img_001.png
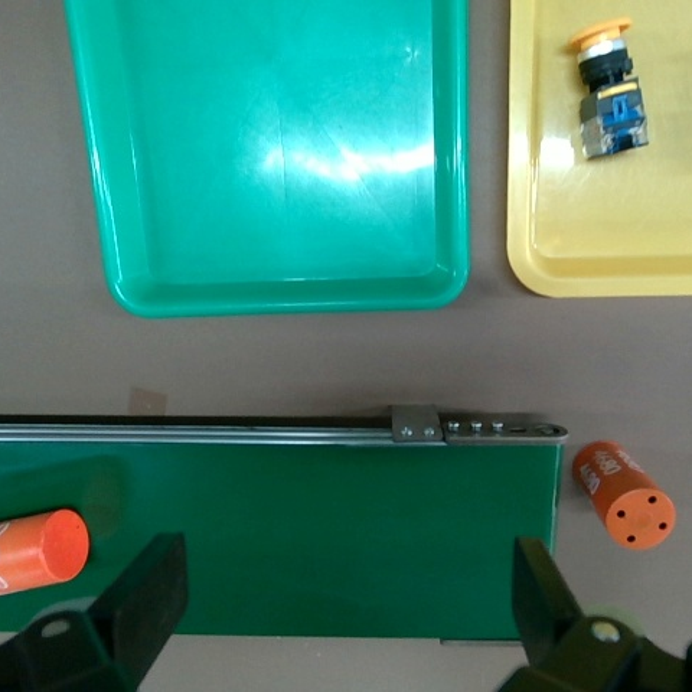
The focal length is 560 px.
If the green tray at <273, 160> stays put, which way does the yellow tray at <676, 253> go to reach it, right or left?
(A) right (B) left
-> (B) left
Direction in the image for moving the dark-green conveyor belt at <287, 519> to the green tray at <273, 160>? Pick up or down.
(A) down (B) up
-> (B) up
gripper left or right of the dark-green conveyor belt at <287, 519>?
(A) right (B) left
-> (A) right
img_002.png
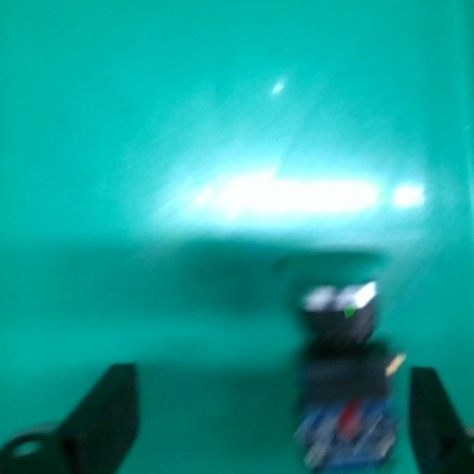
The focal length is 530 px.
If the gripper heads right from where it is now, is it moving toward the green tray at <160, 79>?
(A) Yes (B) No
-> (B) No
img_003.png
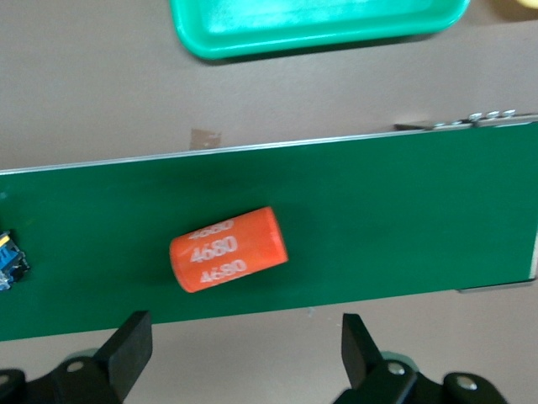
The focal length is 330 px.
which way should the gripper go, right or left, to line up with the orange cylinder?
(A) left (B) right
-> (A) left
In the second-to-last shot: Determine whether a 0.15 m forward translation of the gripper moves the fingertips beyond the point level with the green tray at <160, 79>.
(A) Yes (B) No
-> (A) Yes
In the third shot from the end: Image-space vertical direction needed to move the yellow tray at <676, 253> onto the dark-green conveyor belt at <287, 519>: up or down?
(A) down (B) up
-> (A) down
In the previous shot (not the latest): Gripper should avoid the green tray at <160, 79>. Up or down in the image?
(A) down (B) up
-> (A) down
